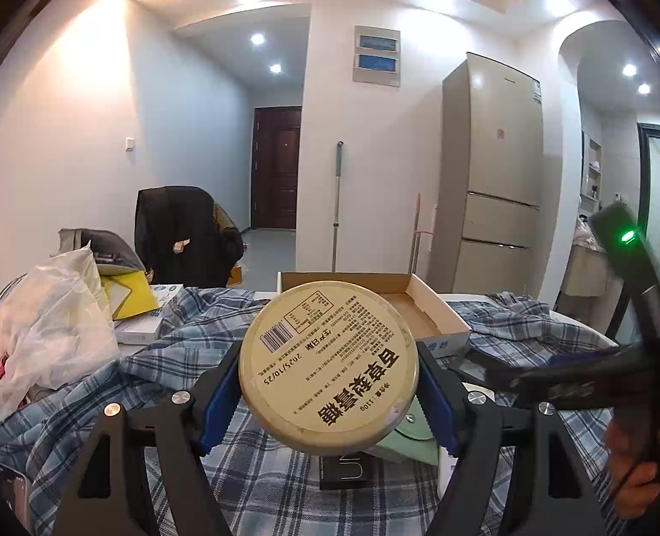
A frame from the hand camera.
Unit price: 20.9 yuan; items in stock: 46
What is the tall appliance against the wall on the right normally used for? It is normally used to keep food and drinks cold.
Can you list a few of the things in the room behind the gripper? Fridge, chair, door, cardboard box, plastic bag
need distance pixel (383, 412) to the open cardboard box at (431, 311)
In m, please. I get 0.35 metres.
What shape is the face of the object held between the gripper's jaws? Round, like a disc
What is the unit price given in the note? The unit price is 20.9 yuan.
